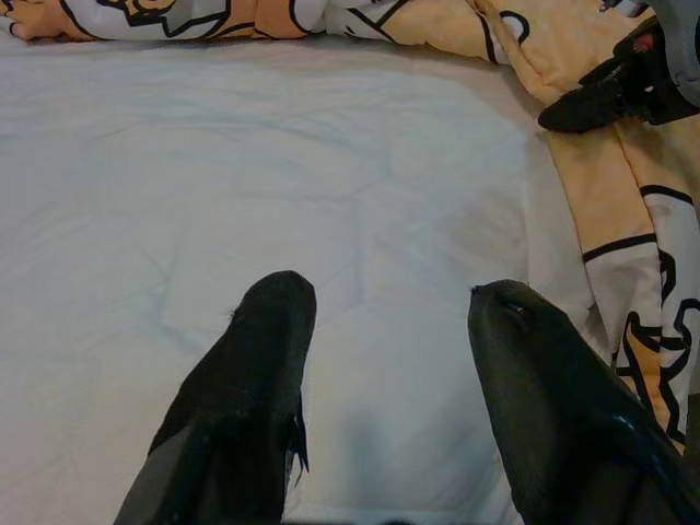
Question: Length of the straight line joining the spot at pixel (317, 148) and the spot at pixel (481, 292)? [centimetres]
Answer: Approximately 28.9 cm.

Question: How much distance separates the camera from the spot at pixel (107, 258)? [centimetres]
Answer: Looks like 30.6 cm.

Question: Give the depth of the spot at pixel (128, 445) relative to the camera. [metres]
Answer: Approximately 0.232 m.

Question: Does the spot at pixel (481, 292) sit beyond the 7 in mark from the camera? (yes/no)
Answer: No.

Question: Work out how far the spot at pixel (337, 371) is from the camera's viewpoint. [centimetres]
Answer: 25.6 cm or so.

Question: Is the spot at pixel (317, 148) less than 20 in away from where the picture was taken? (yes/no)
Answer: Yes.

